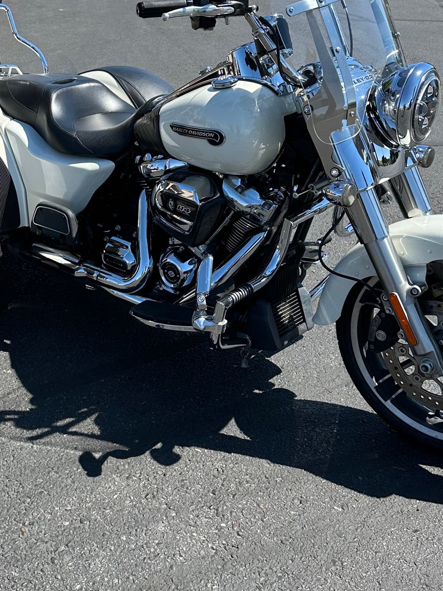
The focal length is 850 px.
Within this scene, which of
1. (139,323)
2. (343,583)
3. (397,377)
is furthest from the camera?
(139,323)

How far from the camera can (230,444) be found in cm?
324

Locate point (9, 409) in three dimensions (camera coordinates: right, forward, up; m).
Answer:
(-0.85, 3.38, -0.45)

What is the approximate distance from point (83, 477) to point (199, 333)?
106 cm

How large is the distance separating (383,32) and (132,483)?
182 cm

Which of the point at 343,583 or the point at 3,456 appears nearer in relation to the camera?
the point at 343,583

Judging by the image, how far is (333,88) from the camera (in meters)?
2.81

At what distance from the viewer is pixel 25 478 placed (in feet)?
9.93

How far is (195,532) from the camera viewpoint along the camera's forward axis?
2827mm

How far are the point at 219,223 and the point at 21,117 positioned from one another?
47.7 inches

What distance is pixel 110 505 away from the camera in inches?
115

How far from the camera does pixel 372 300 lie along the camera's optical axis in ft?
10.3

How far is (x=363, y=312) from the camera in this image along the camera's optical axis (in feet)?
10.5

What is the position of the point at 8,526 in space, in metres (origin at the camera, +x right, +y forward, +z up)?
(-0.70, 2.81, -0.76)

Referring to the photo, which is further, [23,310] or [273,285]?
[23,310]

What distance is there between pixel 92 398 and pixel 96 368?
0.23 m

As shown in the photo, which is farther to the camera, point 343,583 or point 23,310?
point 23,310

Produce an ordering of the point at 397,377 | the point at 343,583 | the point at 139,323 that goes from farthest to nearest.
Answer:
the point at 139,323, the point at 397,377, the point at 343,583

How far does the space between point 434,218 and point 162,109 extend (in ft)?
3.53

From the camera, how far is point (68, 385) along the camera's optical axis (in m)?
3.53

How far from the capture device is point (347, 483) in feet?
10.0

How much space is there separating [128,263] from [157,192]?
38 centimetres

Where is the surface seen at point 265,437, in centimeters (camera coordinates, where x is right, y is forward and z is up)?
(16, 329, -53)
